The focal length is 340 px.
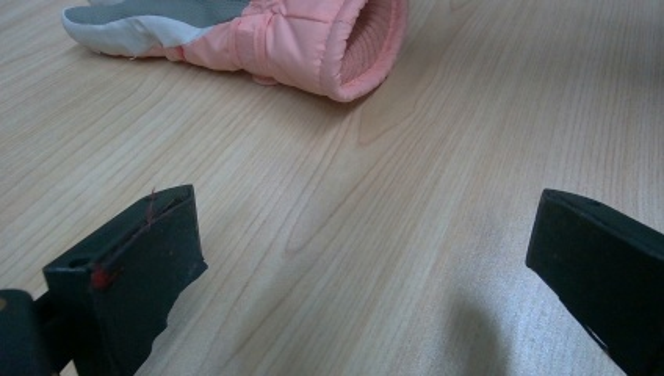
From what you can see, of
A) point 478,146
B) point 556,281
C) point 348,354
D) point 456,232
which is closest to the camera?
point 556,281

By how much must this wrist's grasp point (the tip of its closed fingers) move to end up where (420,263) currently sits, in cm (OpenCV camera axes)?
(2.1, 1.9, 0.5)

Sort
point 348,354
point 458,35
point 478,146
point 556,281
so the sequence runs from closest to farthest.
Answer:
point 556,281, point 348,354, point 478,146, point 458,35

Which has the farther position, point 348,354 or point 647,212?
point 647,212

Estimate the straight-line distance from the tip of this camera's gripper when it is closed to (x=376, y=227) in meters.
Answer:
0.017

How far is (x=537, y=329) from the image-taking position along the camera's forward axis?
0.340 ft

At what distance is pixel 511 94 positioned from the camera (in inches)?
6.52

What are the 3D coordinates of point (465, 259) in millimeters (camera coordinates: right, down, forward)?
(47, 25, 118)

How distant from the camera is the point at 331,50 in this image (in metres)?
0.138

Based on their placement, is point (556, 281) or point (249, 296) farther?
point (249, 296)

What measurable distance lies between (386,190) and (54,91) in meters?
0.192

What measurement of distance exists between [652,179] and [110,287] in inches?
7.16

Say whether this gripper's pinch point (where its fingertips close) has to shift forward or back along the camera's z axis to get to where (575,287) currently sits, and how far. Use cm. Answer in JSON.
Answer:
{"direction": "back", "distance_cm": 3.8}

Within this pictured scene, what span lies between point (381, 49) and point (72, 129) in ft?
0.528

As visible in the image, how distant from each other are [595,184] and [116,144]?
0.209m

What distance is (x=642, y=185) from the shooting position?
0.431 feet

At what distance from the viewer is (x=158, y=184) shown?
145 millimetres

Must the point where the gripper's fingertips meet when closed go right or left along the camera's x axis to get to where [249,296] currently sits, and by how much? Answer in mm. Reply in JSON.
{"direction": "left", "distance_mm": 37}

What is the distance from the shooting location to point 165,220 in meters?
0.075

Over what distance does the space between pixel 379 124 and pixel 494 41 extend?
95 millimetres

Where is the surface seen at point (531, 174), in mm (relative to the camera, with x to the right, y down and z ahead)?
(81, -6, 137)

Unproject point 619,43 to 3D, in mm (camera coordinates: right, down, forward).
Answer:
(157, -79, 184)

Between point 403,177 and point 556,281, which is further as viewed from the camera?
point 403,177

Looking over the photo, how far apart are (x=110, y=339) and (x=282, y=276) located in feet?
0.205

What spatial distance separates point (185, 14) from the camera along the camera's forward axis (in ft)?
0.574

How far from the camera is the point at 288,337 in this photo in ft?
0.350

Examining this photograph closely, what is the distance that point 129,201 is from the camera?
5.55 inches
